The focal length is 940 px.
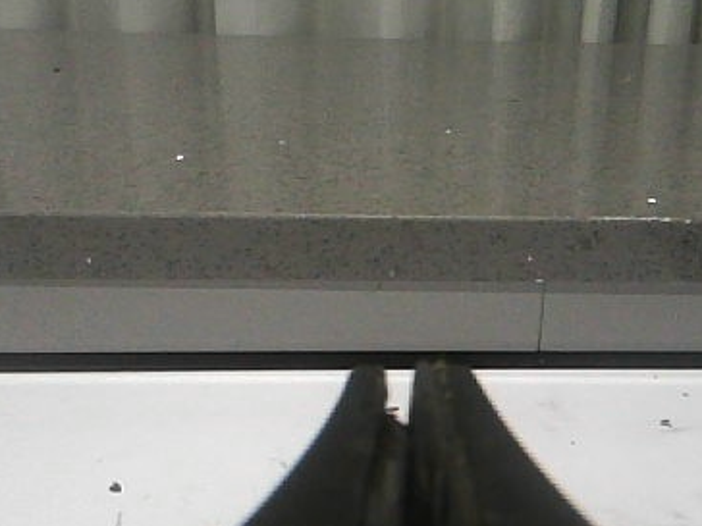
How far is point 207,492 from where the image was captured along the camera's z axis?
451mm

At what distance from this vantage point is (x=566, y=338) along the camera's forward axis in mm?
560

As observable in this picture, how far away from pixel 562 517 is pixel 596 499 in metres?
0.383

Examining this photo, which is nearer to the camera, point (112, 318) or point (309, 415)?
point (309, 415)

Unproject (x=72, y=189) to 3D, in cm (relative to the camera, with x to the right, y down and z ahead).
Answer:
(-16.2, -4.3, 56.6)

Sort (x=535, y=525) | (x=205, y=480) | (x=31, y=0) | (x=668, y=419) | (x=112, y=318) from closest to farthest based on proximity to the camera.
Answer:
(x=535, y=525) < (x=205, y=480) < (x=668, y=419) < (x=112, y=318) < (x=31, y=0)

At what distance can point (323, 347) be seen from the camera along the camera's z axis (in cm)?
56.5

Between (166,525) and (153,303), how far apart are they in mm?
156

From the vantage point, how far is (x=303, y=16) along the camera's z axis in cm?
114.2

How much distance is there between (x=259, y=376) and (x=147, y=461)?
95mm

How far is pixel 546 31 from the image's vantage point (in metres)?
1.140

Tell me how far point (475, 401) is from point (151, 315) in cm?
46.8

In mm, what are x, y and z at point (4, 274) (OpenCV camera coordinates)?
(-191, 6, 543)

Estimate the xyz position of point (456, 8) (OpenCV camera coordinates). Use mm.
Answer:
(129, -312, 1142)

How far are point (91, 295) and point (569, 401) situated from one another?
275 millimetres

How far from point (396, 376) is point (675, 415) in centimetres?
15.5

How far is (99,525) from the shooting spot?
431 mm

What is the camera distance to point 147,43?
1053mm

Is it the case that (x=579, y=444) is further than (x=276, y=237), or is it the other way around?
(x=276, y=237)

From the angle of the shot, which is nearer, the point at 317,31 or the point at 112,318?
the point at 112,318

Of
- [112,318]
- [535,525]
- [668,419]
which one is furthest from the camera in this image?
[112,318]

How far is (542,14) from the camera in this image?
112.7 centimetres

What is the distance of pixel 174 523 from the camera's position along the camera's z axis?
43.0 cm
